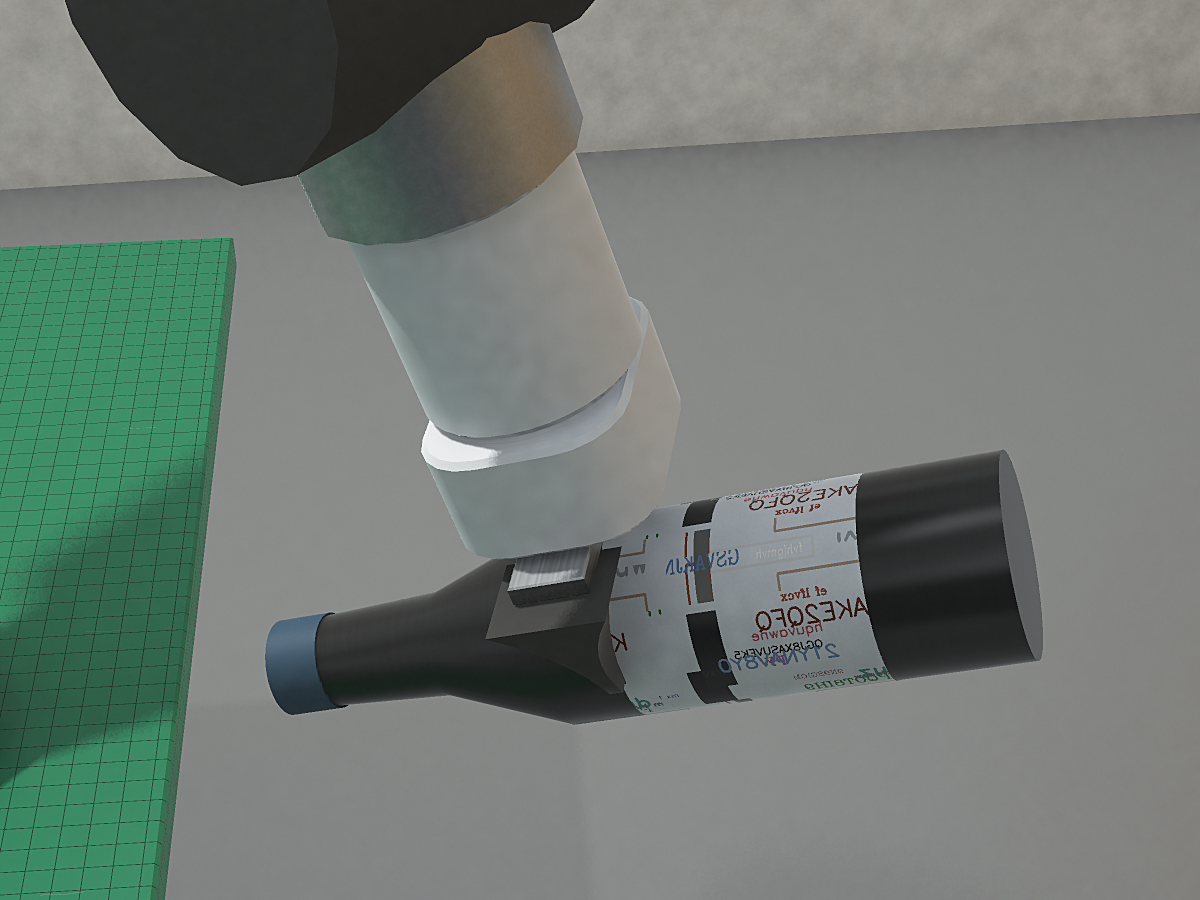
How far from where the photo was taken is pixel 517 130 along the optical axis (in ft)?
1.64

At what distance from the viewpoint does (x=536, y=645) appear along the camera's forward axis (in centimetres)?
55.3

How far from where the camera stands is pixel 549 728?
2.25 metres

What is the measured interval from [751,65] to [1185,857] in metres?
1.54

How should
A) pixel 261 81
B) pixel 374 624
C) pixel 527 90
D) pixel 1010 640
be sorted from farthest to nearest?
1. pixel 374 624
2. pixel 1010 640
3. pixel 527 90
4. pixel 261 81

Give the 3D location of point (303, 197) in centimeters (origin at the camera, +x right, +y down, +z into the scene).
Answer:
(-45.1, -38.4, 315.5)

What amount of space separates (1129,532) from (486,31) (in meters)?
2.15

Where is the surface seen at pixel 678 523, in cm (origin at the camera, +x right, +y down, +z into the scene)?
(2.3, 2.1, 59.5)

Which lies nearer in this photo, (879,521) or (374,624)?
(879,521)

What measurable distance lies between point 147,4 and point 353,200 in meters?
0.07

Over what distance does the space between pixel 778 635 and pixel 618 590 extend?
48 millimetres

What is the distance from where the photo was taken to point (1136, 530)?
8.270ft

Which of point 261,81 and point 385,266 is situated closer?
point 261,81

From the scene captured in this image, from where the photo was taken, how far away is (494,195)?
50.2 centimetres

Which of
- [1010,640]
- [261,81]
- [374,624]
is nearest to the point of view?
[261,81]

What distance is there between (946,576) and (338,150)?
202mm

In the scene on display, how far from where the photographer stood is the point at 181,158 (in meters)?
0.50

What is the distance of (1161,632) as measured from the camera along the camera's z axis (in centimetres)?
237.5

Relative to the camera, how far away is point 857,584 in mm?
566

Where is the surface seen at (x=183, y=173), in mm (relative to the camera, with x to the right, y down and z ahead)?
(-642, -426, 3197)

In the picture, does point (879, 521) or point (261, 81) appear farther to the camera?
point (879, 521)

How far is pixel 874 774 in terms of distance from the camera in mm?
2200

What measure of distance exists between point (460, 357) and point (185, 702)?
660 millimetres
